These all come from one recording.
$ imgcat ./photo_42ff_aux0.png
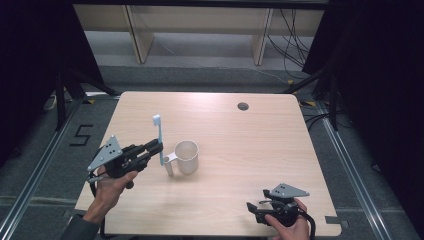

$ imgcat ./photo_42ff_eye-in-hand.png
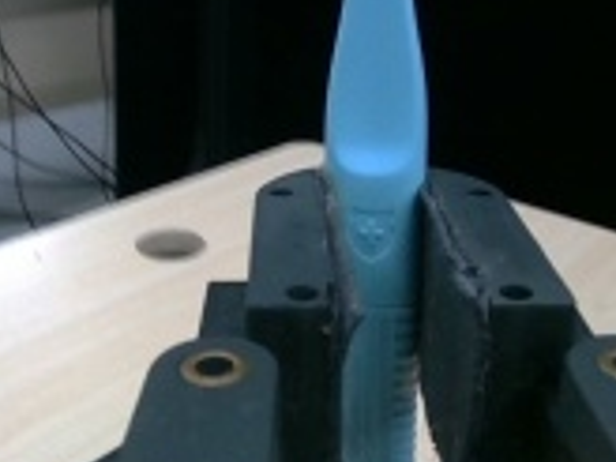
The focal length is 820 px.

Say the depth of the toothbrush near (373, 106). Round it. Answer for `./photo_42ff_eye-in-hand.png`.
That's 9 centimeters.
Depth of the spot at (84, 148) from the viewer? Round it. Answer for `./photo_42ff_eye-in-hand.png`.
Roughly 162 centimeters from the viewpoint.
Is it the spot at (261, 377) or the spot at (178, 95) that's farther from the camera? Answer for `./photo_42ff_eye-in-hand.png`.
The spot at (178, 95) is deeper.
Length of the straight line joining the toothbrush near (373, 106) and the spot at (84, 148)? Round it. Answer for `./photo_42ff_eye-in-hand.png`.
~160 centimeters
